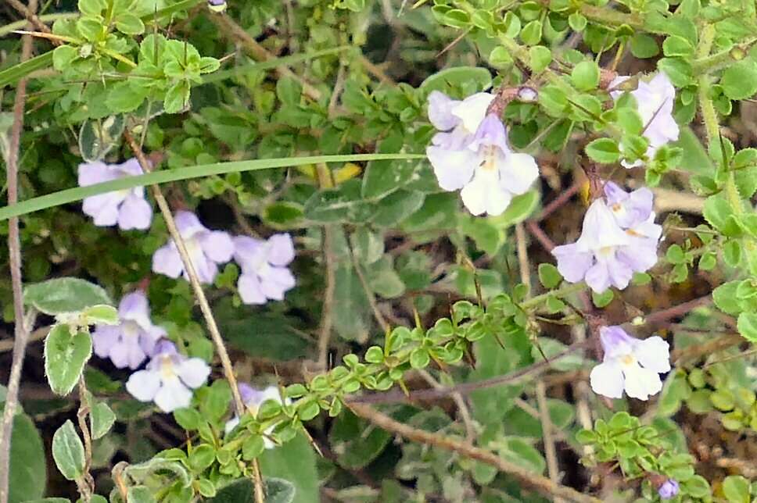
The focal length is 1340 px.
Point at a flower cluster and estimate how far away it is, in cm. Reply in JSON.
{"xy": [224, 248], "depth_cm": 27.2}
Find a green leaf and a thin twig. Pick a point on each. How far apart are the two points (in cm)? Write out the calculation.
Green leaf: pixel (457, 79), depth: about 26.2 cm
Thin twig: pixel (464, 386), depth: about 28.2 cm
Difference in the image plane: about 6.2 cm
Depth difference = 28.2 - 26.2 = 2.0 cm
Total distance = sqrt(difference in the image plane^2 + depth difference^2) = sqrt(6.2^2 + 2.0^2) = 6.5 cm
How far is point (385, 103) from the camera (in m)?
0.261
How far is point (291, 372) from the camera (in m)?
0.316
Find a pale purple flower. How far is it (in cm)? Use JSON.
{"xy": [476, 155], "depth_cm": 22.5}
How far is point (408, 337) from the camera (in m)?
0.245
